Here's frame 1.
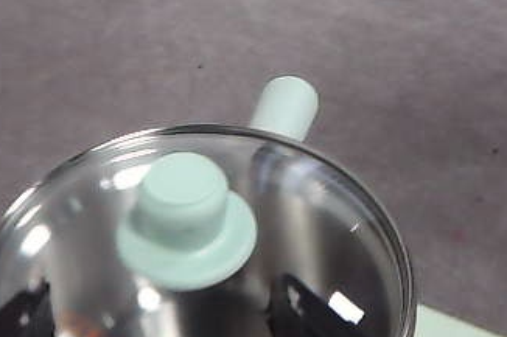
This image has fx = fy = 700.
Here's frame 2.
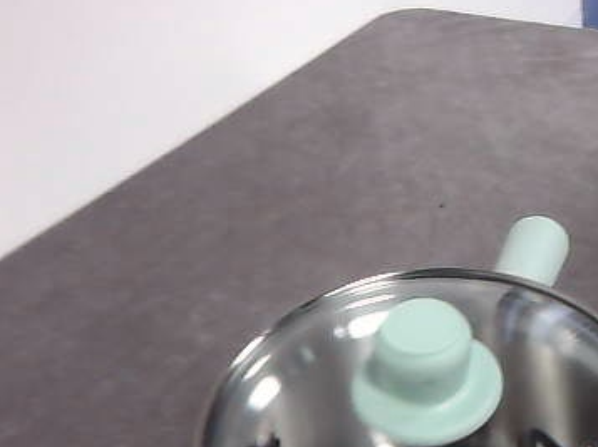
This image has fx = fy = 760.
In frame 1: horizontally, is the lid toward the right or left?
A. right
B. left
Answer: B
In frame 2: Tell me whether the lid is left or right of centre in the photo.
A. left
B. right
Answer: B
